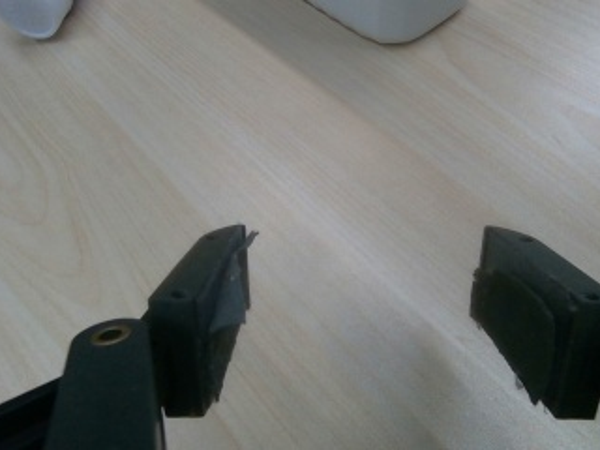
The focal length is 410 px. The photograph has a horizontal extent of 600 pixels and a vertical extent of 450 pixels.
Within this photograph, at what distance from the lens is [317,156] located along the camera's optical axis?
0.168 m

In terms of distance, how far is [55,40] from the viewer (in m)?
0.217

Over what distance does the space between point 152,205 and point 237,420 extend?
8.7 cm

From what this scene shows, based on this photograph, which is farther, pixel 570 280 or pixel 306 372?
pixel 306 372

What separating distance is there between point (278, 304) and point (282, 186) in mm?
48

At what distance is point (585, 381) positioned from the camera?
6.6 centimetres

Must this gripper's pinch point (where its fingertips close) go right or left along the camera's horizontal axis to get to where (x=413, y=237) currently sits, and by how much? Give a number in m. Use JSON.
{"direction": "right", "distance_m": 0.026}

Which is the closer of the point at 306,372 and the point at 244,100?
the point at 306,372

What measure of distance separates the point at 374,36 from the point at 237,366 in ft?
0.520

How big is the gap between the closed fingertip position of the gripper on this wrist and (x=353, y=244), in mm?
36

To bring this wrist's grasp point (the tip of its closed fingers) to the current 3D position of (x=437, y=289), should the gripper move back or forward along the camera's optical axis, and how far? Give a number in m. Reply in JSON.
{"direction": "forward", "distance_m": 0.025}

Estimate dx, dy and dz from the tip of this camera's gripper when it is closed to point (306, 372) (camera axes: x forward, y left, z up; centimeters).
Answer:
(1.7, 1.4, -4.0)

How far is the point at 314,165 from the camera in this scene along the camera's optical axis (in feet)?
0.545

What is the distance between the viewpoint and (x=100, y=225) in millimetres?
161

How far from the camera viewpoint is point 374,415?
0.121 meters

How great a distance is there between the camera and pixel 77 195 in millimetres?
169

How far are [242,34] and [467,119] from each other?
0.119 m

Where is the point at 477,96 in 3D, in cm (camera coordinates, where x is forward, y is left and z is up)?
(17.7, -7.9, 5.7)

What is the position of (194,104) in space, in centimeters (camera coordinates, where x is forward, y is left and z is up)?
(18.8, 4.8, 5.5)

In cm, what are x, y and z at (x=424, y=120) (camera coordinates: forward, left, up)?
(17.2, -5.4, 4.5)

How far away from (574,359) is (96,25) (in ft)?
0.832

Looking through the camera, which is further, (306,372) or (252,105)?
(252,105)

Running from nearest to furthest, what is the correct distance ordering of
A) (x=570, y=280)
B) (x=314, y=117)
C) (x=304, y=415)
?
(x=570, y=280), (x=304, y=415), (x=314, y=117)

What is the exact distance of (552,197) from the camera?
150 millimetres

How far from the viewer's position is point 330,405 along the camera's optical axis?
0.403 ft

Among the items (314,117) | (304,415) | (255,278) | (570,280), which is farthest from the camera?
(314,117)

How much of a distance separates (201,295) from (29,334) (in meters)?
0.108
